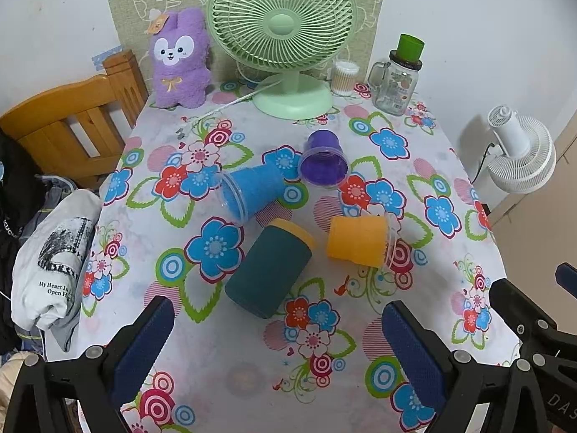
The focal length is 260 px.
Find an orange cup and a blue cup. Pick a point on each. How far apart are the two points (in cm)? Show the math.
Orange cup: at (358, 240), depth ≈ 29.6 cm
Blue cup: at (247, 189), depth ≈ 32.1 cm
Difference in the image plane ≈ 14.9 cm
Depth difference = 32.1 − 29.6 = 2.5 cm
Straight-line distance = √(difference in the image plane² + depth difference²) = √(14.9² + 2.5²) = 15.1 cm
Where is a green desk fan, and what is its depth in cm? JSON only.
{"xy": [282, 12], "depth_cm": 25.9}
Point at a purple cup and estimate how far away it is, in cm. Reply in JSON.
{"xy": [323, 164], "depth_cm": 41.1}
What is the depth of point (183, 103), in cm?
49.5
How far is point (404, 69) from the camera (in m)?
0.404
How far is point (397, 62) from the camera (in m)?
0.398
